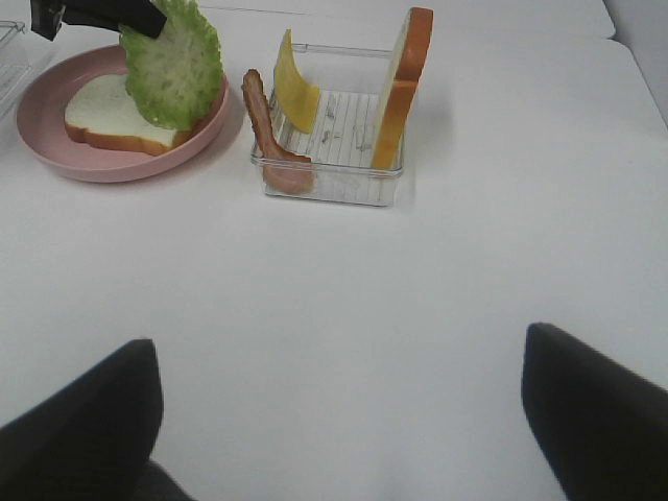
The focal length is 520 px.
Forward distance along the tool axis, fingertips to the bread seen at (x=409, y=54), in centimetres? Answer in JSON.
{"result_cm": 33}
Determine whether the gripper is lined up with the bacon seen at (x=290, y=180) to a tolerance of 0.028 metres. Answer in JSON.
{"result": false}
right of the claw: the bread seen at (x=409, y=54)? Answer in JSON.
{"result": true}
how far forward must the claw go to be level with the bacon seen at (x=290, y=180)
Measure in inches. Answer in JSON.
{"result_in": 14}
